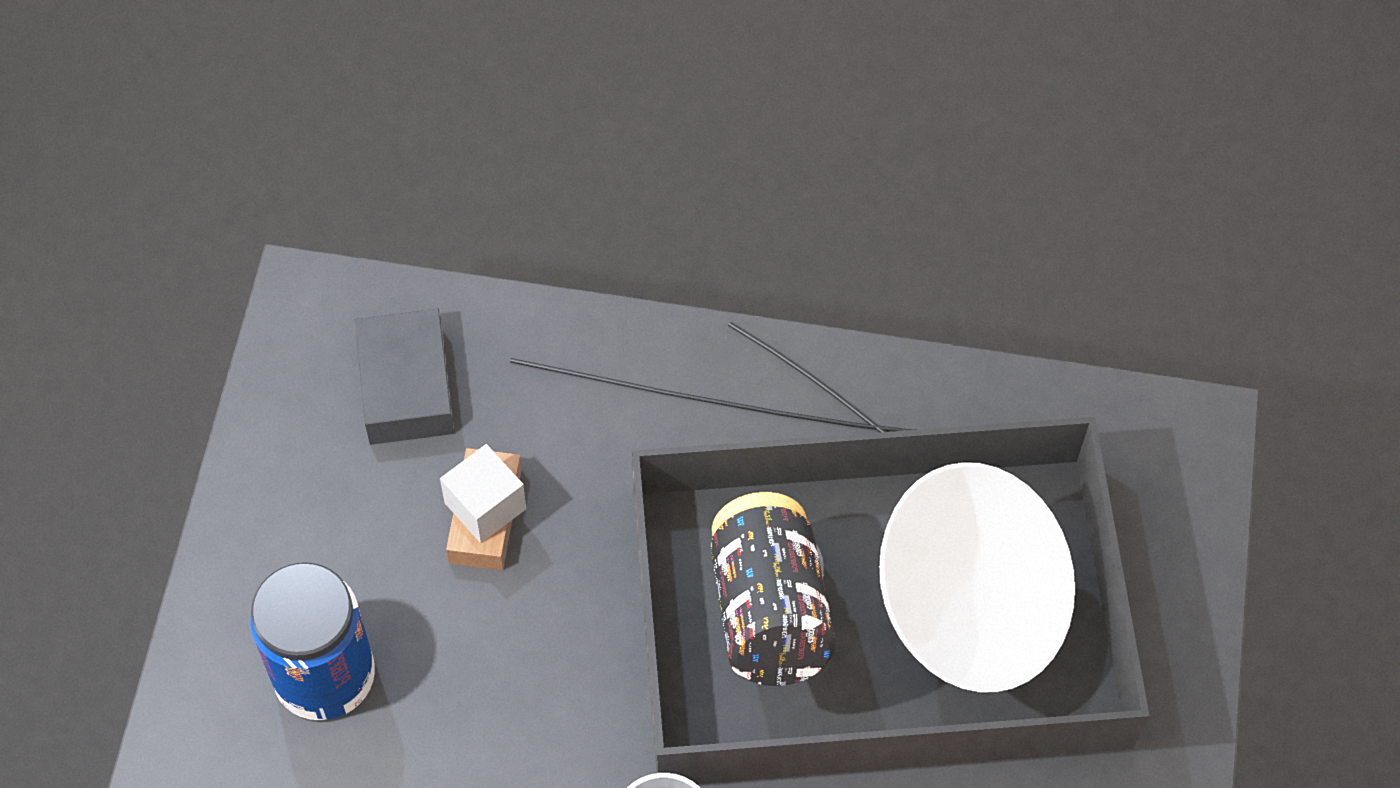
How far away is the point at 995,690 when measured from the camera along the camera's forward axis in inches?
74.32

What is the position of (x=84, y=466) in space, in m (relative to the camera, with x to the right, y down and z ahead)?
(-0.714, 0.084, 2.829)

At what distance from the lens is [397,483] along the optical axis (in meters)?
2.046

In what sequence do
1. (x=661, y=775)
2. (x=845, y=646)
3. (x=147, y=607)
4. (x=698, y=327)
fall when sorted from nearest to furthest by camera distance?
1. (x=661, y=775)
2. (x=845, y=646)
3. (x=698, y=327)
4. (x=147, y=607)

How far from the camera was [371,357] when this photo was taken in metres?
2.057

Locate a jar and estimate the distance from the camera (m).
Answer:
[771, 590], 1.845 m

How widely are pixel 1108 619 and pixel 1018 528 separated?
107mm

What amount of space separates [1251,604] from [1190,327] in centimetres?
36.1

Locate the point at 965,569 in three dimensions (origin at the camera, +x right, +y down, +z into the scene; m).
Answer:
(0.212, 0.140, 1.951)

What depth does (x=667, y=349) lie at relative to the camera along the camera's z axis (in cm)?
210.8

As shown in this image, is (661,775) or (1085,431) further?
(1085,431)

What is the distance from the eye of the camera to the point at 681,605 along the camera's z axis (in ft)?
6.542

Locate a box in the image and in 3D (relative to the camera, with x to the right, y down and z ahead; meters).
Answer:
[404, 376], at (-0.248, -0.015, 2.049)

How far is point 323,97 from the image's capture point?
3073 millimetres

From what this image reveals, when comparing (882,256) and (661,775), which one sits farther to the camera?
(882,256)

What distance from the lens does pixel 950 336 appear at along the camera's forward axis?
2.921 m

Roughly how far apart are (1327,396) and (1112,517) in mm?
1025

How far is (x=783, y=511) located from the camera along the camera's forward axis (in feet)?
6.261

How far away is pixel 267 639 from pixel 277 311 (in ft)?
1.281
